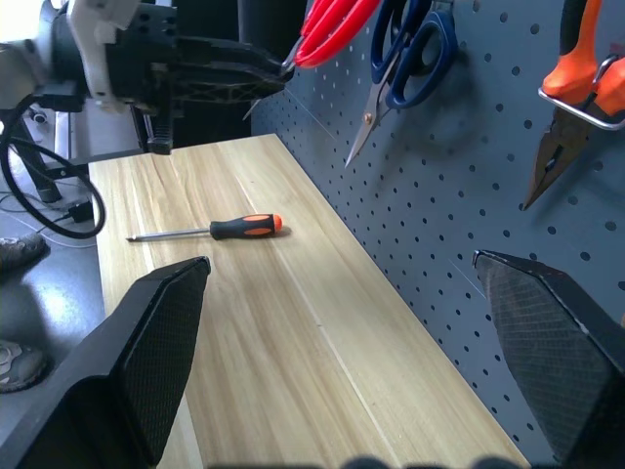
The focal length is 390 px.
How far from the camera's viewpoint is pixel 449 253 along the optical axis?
1.078ft

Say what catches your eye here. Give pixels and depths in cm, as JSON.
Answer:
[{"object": "slim black-and-orange-handled screwdriver", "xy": [211, 230], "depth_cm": 45.7}]

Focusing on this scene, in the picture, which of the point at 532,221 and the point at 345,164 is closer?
the point at 532,221

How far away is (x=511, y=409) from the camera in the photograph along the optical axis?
30.9cm

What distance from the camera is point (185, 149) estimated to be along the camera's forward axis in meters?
0.612

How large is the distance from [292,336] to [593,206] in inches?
10.38

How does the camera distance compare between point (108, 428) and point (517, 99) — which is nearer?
point (108, 428)

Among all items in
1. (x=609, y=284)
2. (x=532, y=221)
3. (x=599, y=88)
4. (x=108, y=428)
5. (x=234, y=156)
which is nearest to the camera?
(x=108, y=428)

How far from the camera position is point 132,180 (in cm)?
54.0

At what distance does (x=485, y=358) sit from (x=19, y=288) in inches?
53.04

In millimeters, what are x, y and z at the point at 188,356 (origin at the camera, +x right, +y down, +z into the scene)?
(-28, 28, 89)

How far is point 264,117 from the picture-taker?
27.91 inches

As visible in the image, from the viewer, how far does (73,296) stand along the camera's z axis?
1.166 m

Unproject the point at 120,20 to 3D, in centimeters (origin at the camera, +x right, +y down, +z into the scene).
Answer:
(-9.9, -11.3, 19.7)

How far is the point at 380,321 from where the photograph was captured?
0.393 metres

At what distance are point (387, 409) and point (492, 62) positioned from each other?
279 mm

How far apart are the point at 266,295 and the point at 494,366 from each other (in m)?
0.223

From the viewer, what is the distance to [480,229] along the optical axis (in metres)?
0.289
